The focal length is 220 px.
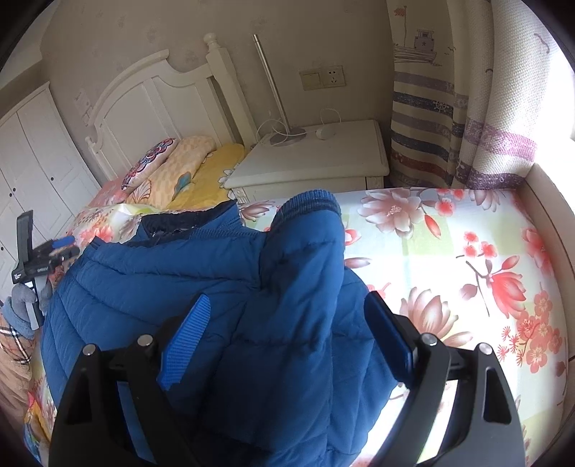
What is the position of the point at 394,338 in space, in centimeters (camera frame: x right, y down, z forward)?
(4.3, 4.1, 7.5)

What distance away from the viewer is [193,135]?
0.978 meters

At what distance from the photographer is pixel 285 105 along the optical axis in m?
0.807

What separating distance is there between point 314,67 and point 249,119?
14.17 inches

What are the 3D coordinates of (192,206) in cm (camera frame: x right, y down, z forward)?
(-33.1, -10.8, 72.0)

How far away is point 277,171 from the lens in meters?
0.652

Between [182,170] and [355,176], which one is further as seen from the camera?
[182,170]

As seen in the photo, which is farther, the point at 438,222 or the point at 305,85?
the point at 305,85

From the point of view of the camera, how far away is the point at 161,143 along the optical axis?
0.876 metres

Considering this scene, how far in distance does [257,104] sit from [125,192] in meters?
0.736

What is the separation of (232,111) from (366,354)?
0.992 meters

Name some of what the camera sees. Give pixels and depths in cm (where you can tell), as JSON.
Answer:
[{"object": "yellow blanket", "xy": [216, 172], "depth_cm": 80.3}, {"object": "white nightstand", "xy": [313, 162], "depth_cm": 63.6}, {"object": "wardrobe", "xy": [32, 155]}, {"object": "flowered bedspread", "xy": [467, 259], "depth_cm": 15.7}, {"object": "blue quilted jacket", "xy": [151, 284]}, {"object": "white headboard", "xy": [162, 101], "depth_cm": 84.4}]

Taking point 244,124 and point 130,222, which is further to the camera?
point 244,124

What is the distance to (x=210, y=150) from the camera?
953mm

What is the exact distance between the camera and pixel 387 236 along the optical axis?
8.09 inches

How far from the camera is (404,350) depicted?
66mm

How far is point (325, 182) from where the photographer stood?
2.012 feet

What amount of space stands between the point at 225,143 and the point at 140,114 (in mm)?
598
